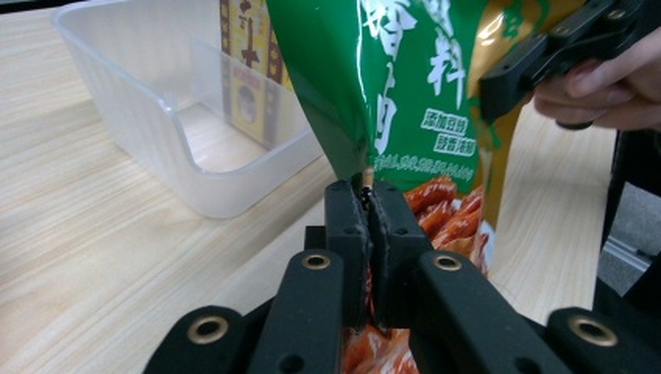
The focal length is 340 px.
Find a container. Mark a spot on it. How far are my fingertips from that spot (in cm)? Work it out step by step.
Where the fingertips would meet: pixel (359, 209), depth ≈ 11.4 cm
Container: pixel (144, 42), depth ≈ 24.8 cm
Forward = object depth - fingertip depth = 24.8 - 11.4 = 13.4 cm
Right of the fingertips ≈ -14.7 cm
Down from the fingertips ≈ -11.4 cm
Total distance = sqrt(forward^2 + right^2 + down^2) = sqrt(13.4^2 + (-14.7)^2 + (-11.4)^2) = 22.9 cm
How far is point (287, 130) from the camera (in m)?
0.255
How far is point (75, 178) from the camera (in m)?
0.227
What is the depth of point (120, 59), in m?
0.240
